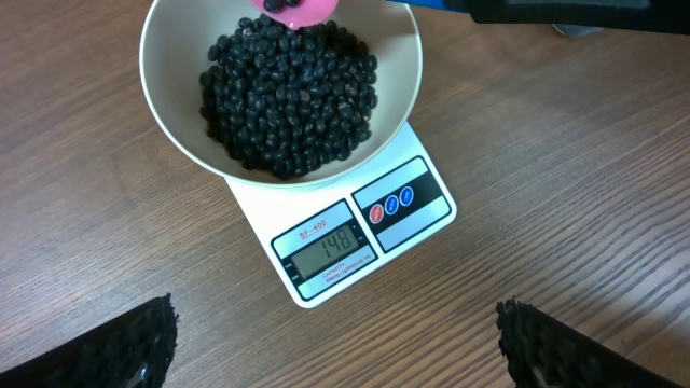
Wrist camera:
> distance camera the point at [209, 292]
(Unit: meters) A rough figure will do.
About 0.28 m.
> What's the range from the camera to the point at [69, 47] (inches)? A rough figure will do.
About 12 in.
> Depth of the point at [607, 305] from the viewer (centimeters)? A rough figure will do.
About 30 cm.
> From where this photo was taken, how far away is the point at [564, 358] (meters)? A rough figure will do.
About 0.07 m.
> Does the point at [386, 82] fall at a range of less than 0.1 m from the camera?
No.
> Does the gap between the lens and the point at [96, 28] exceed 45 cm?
No.
